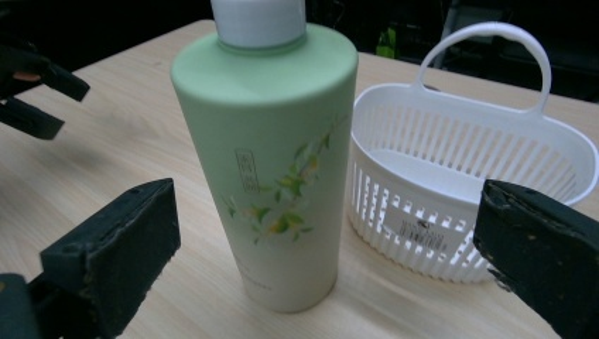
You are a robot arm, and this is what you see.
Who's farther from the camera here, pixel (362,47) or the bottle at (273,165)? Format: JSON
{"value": "pixel (362,47)"}
